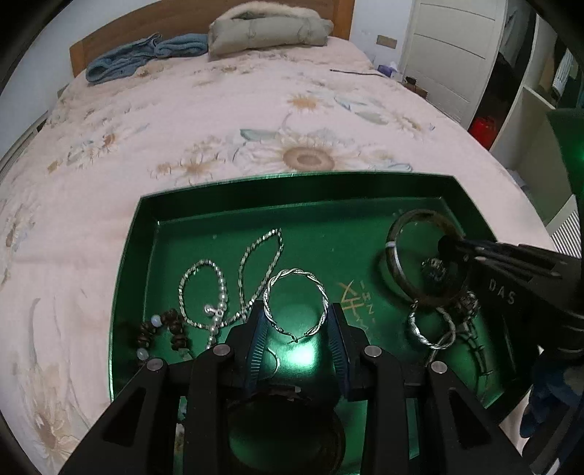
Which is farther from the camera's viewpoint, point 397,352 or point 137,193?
point 137,193

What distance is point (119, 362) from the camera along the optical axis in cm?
8.6

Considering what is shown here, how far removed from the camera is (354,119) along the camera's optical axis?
0.307m

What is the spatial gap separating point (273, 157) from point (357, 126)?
0.525 ft

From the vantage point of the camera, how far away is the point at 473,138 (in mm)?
374

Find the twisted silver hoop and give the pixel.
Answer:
(295, 301)

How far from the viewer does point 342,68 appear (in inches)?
23.25

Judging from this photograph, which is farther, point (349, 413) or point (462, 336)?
point (462, 336)

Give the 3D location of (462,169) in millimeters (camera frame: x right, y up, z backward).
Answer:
(259, 124, -265)

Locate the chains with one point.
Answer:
[222, 292]

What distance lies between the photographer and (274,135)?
0.253m

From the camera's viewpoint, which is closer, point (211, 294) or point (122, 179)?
point (211, 294)

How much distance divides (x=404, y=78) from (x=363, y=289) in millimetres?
1629

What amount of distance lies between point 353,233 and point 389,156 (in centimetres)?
14.3

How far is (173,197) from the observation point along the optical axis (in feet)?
0.503

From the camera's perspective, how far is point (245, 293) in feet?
0.461

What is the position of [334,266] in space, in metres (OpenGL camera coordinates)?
(0.027, -0.012, -0.156)

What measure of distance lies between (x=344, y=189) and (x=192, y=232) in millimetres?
129

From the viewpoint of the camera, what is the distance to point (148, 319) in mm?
122

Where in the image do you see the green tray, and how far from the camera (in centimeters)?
[292,187], 17.2 centimeters
